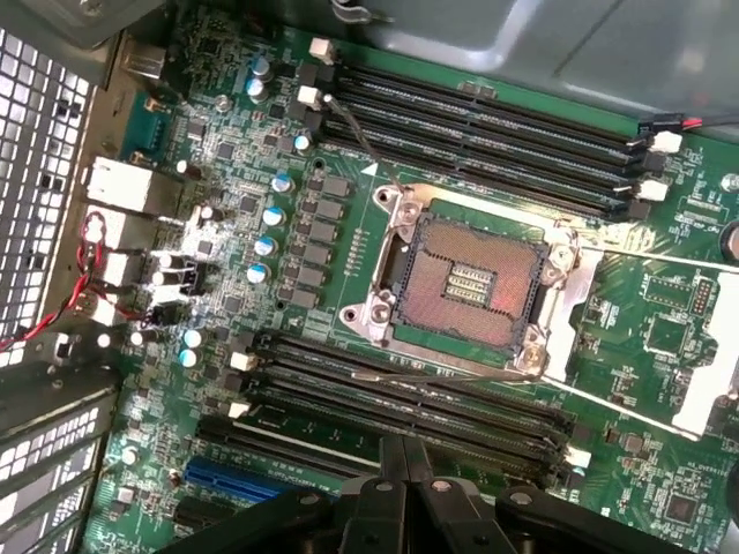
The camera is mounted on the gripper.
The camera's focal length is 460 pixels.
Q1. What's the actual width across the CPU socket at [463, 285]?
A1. About 8.6 centimetres

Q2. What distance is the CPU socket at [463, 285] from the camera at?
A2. About 20.5 centimetres

